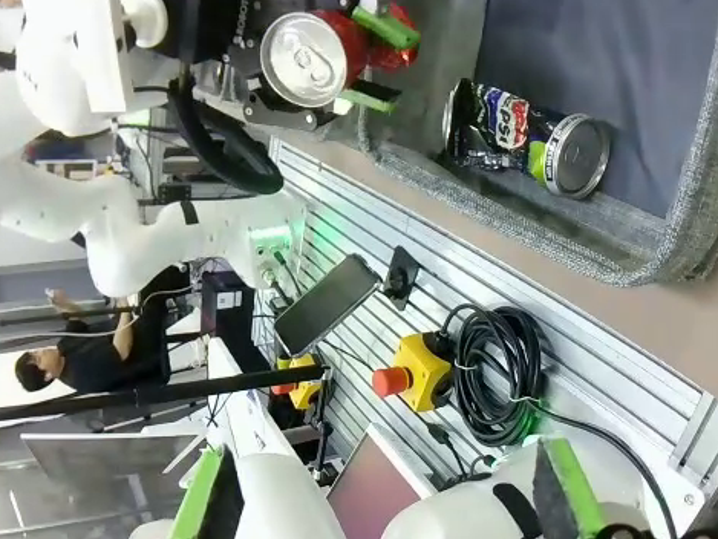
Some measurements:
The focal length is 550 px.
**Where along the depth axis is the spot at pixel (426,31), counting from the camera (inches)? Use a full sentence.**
From where the picture was taken, the spot at pixel (426,31) is about 17.5 inches away.

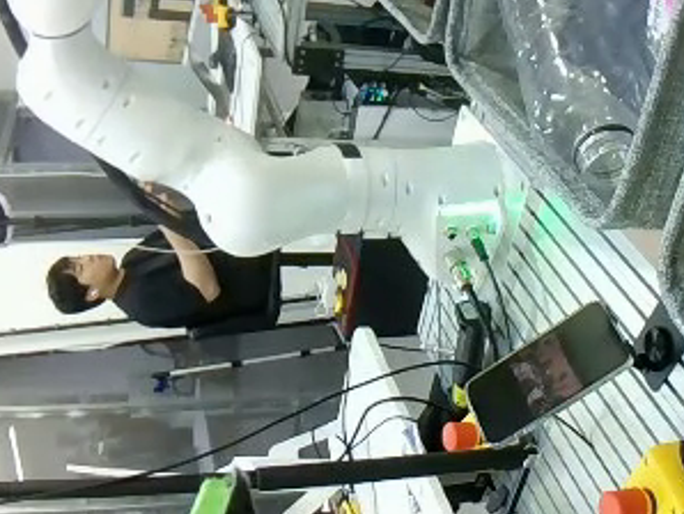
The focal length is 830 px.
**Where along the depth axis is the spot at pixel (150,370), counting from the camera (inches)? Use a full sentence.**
From where the picture was taken, the spot at pixel (150,370) is about 157.0 inches away.

